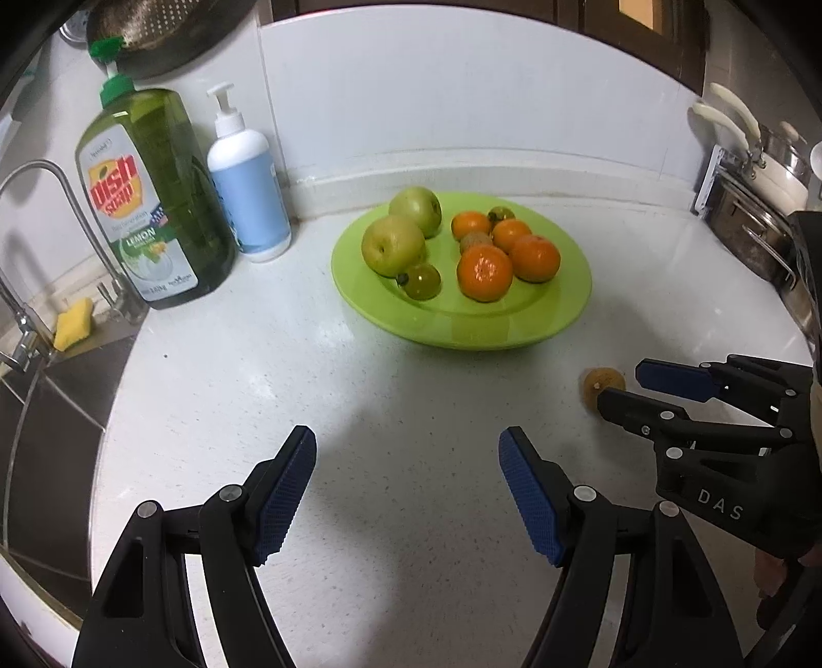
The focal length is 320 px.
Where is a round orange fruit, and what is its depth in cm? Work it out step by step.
Pixel: (483, 270)
Endpoints: (484, 244), (484, 302)
Span in pixels = 302 - 244 = 58 px
True span ≈ 4.1 cm
Depth = focal length * true span / span in pixels = 320 * 4.1 / 58 = 22.6 cm
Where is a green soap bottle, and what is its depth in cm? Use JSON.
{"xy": [172, 214], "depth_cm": 19.5}
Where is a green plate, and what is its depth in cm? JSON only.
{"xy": [529, 314], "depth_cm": 21.2}
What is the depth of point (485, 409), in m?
0.182
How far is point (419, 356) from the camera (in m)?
0.209
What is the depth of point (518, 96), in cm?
26.8
